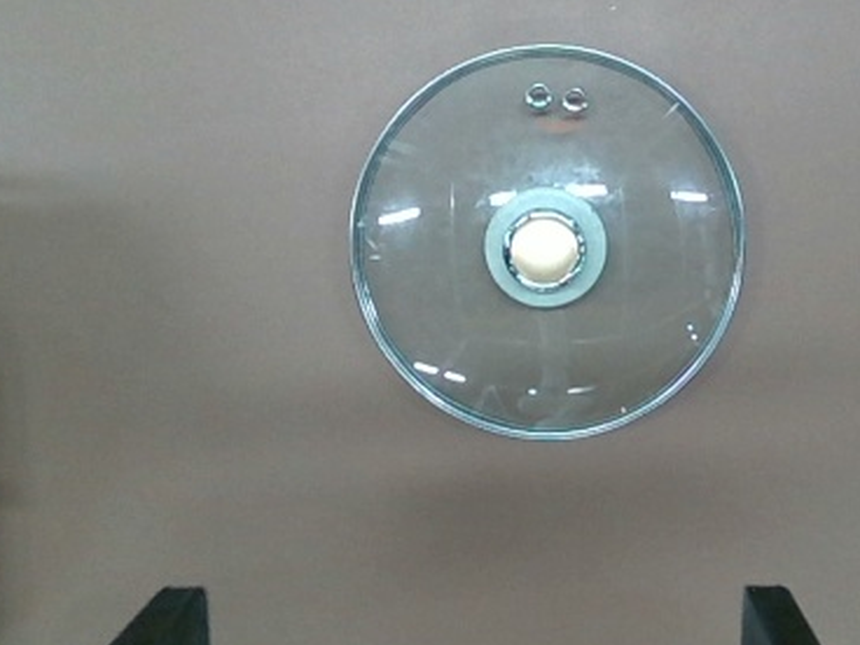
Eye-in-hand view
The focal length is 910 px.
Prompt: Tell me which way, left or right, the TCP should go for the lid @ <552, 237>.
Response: right

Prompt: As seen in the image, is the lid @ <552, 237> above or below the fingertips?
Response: above

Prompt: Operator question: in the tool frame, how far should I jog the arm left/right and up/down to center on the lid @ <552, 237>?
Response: right: 0.019 meters, then up: 0.048 meters

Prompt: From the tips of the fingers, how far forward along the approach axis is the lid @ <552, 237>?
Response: 0.340 meters

